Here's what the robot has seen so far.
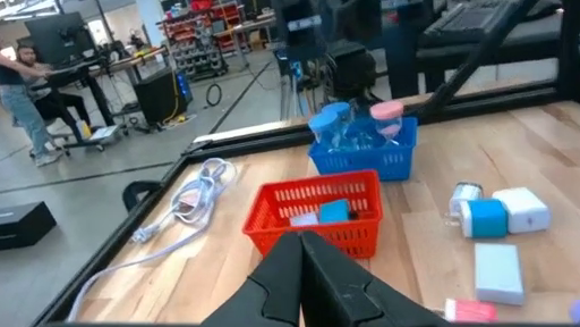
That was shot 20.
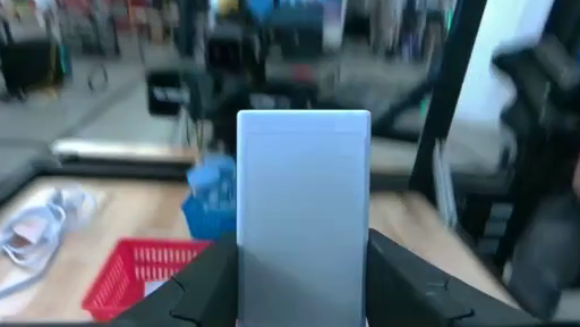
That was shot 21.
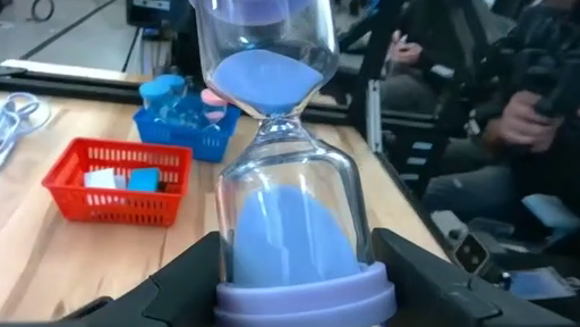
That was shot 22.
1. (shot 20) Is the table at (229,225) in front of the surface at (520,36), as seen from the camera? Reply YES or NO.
YES
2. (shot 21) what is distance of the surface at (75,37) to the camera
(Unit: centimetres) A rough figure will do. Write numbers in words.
Four hundred thirty-four centimetres
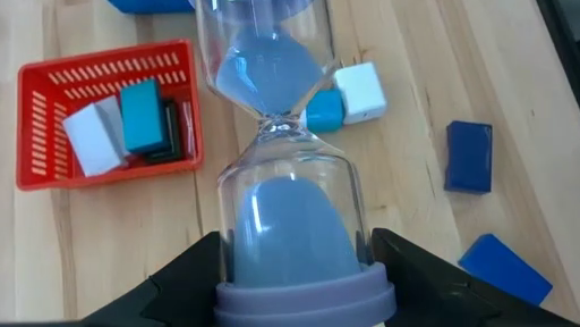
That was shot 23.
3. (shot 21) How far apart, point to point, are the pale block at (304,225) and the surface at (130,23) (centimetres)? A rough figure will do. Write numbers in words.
Five hundred twenty-one centimetres
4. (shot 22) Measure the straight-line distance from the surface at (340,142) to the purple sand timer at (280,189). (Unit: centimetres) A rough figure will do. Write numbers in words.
Sixty-five centimetres
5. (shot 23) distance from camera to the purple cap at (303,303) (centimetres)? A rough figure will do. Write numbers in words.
Seven centimetres
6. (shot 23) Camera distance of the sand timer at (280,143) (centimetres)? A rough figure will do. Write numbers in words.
Nine centimetres
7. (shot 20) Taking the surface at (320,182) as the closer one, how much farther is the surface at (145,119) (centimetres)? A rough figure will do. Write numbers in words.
Three hundred seventy-six centimetres
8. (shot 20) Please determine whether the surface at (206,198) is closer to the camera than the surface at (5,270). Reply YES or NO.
YES
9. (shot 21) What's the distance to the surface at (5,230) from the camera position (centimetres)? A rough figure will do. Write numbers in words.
Forty-six centimetres
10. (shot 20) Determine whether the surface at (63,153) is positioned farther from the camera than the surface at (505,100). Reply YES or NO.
YES
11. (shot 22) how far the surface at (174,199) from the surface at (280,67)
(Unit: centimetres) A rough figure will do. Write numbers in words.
Thirty-four centimetres
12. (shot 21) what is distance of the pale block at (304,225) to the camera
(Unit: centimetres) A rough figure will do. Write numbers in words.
Nine centimetres
